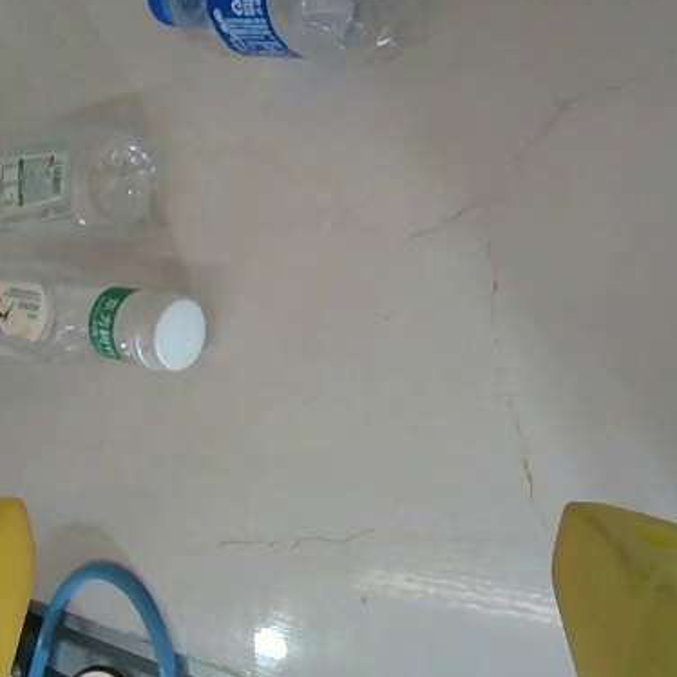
Suppose the white cap at pixel 181,326 moved straight down the image without any sideways drift. Would it end up in the left half of the frame?

Yes

If you were aiming the camera, would you swing it right or left to put the white cap at pixel 181,326 dead centre?

Left

